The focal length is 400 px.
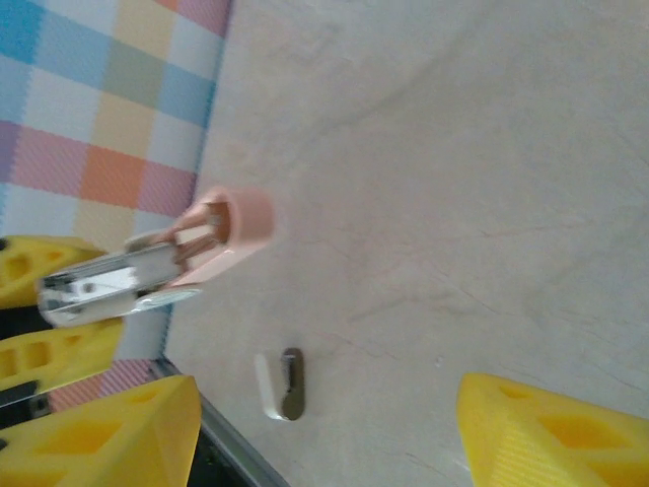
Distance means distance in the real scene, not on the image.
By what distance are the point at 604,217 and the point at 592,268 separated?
2.8 cm

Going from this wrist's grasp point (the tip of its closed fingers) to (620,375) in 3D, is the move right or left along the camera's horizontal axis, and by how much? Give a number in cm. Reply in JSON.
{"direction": "right", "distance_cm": 14.9}

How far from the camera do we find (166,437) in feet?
0.251

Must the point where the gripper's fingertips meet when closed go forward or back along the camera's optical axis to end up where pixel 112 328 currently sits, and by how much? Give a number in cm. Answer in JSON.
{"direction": "forward", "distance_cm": 8.0}

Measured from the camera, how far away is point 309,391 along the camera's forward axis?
37.5 centimetres

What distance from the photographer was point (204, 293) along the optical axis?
58.8 centimetres

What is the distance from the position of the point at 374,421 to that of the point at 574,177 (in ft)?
0.727

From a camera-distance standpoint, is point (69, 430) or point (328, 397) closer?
point (69, 430)

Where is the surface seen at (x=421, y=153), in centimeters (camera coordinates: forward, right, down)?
(31.7, 8.1, -7.2)

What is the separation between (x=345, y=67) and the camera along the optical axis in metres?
0.411

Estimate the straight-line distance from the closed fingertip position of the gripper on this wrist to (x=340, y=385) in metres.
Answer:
0.267

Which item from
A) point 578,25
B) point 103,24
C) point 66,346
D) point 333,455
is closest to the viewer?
point 66,346

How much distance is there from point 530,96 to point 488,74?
4.0 centimetres

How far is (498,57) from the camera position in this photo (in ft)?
0.907

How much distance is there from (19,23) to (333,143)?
0.513 meters

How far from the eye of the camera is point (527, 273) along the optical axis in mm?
239

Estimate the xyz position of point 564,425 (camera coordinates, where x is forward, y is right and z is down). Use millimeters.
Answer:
(69, 43, 32)

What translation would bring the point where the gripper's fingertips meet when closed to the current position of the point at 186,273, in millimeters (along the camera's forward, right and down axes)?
(62, -53, -24)

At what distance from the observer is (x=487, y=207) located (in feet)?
0.874

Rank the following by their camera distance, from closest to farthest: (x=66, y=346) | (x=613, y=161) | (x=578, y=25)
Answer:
(x=66, y=346) < (x=613, y=161) < (x=578, y=25)

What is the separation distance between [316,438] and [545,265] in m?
0.245

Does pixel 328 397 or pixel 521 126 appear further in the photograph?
pixel 328 397

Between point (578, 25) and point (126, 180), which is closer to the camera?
point (578, 25)

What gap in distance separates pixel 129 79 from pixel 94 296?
618 mm

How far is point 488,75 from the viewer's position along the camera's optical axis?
0.280 metres

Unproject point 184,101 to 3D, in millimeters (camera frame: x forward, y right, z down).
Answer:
(715, -245, -258)

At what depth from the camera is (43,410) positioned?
0.683ft
